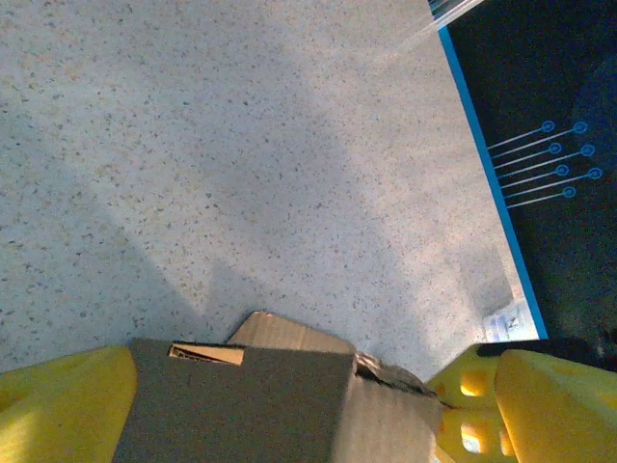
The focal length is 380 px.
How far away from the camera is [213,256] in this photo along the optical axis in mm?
262

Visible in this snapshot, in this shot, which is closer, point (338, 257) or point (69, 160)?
point (69, 160)

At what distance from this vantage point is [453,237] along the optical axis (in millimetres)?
494

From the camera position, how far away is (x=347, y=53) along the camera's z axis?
424 mm

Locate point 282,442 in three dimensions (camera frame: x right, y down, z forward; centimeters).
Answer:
(-0.7, 6.1, 10.7)

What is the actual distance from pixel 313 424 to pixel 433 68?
0.58m

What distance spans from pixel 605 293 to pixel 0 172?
2.486 feet

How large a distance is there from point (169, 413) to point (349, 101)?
1.143 ft

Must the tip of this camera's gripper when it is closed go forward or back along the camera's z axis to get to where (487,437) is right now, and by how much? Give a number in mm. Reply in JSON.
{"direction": "forward", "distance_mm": 38}

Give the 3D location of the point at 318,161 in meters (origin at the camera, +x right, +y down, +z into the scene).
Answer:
(0.010, -0.065, 0.354)

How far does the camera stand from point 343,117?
0.39 m

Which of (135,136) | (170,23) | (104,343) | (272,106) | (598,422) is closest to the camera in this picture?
(598,422)

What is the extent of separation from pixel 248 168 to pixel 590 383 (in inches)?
10.27

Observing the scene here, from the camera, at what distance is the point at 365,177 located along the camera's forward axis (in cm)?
39.7

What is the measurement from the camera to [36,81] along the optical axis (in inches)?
8.34

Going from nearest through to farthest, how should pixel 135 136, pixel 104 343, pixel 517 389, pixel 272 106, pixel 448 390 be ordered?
1. pixel 517 389
2. pixel 448 390
3. pixel 104 343
4. pixel 135 136
5. pixel 272 106

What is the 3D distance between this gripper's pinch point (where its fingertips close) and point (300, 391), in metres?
0.02

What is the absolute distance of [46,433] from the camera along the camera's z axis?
65 millimetres

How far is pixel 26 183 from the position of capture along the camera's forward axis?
198 mm

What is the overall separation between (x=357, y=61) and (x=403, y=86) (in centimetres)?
9.1

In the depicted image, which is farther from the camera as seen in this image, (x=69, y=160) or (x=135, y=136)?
(x=135, y=136)

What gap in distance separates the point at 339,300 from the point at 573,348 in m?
0.21

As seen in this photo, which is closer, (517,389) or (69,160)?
(517,389)

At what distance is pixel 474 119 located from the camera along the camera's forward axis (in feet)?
2.15

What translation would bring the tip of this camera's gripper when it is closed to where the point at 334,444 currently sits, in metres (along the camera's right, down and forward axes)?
(0.005, 0.022, 0.005)

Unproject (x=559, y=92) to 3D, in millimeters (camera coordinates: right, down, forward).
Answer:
(388, -214, 573)

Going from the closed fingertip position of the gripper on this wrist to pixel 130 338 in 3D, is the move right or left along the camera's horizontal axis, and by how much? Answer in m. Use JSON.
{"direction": "left", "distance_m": 0.105}
